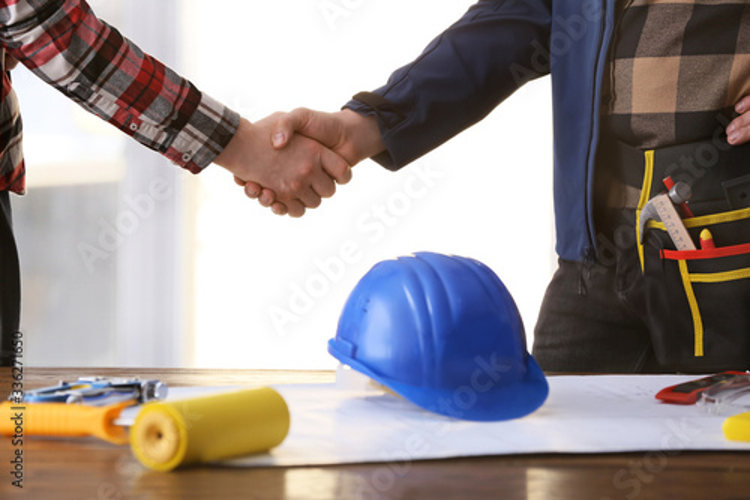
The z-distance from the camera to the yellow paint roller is 1.22 metres.
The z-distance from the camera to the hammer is 1.94 metres.
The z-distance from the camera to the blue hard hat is 1.53 metres.
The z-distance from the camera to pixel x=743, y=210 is 1.95 metres.
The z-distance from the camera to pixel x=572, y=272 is 2.10 metres.
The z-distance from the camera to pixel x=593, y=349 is 2.07 metres.
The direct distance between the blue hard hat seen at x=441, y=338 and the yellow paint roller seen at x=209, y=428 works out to 0.40 metres.
